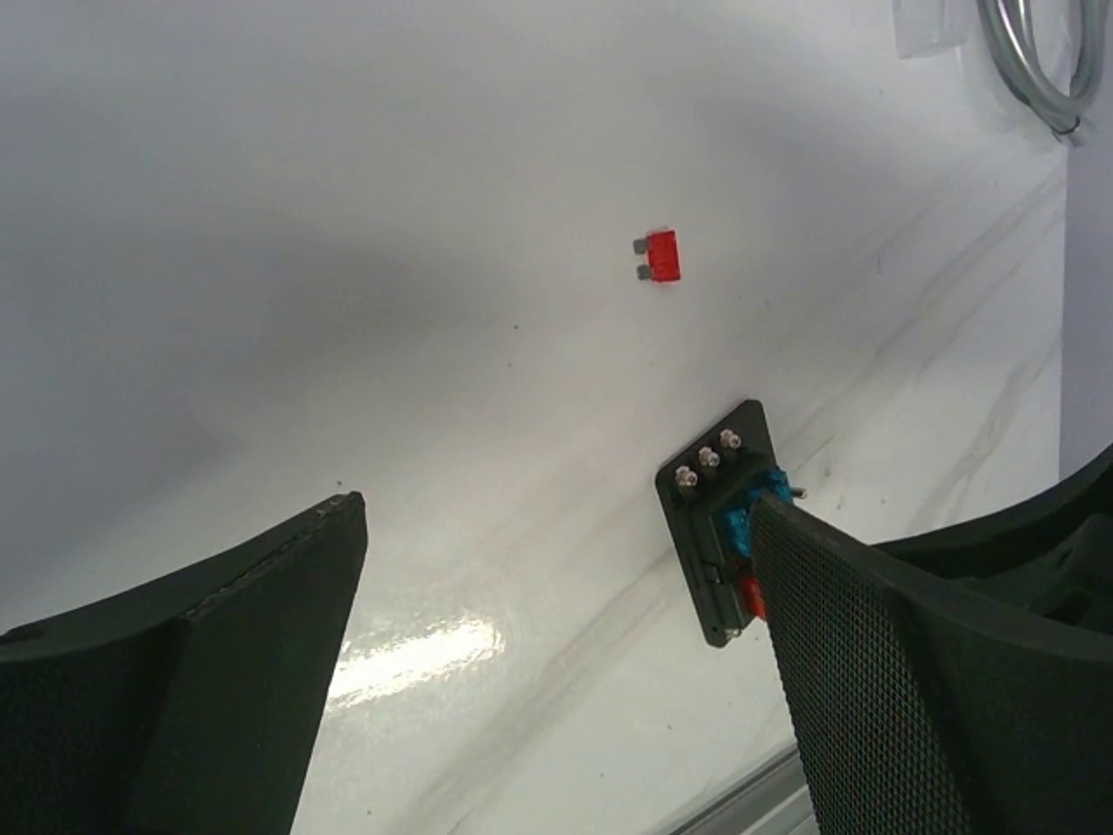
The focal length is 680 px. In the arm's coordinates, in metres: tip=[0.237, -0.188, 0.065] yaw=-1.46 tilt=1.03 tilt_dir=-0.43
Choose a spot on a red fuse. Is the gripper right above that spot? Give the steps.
Red fuse: at (658, 247)
Spot straight below the gripper: (402, 476)
Offset right in the image: about 0.102 m
Offset up in the image: about 0.076 m
Image right, in the arm's axes = (cos(yaw), sin(yaw)) = (cos(-1.46), sin(-1.46)) = (0.111, -0.994)
Image up, in the arm's axes = (-sin(yaw), cos(yaw)) = (0.994, 0.111)
Move = offset right * image right + offset up * image up = 0.102 * (0.111, -0.994) + 0.076 * (0.994, 0.111) = (0.087, -0.093) m
New position = tip + move = (0.237, -0.188) + (0.087, -0.093) = (0.324, -0.281) m
Length of the move = sqrt(0.087^2 + (-0.093)^2) = 0.127 m
Lined up (within 0.02 m)? 0.127 >= 0.02, so no
